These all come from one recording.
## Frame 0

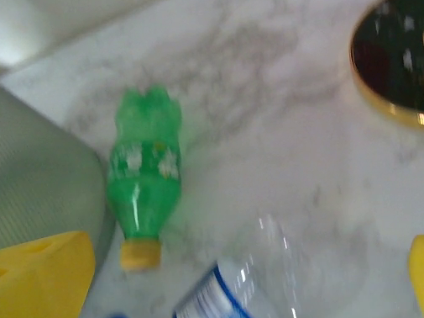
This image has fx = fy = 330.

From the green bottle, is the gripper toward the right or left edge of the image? right
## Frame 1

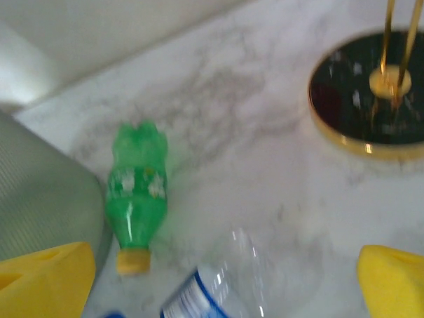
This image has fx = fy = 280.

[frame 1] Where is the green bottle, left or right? left
